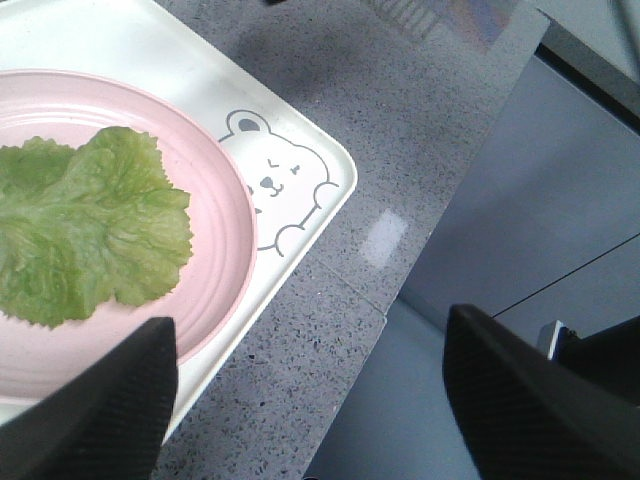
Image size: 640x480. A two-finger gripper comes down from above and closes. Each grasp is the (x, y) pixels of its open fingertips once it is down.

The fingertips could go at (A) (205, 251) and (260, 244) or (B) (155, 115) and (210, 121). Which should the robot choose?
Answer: A

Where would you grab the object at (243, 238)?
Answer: [[196, 210], [257, 211]]

